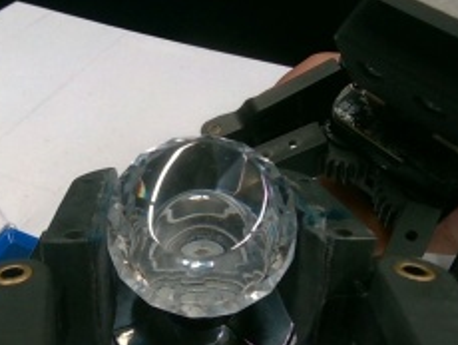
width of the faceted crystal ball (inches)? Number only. 1.6
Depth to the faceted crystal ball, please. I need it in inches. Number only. 4.0
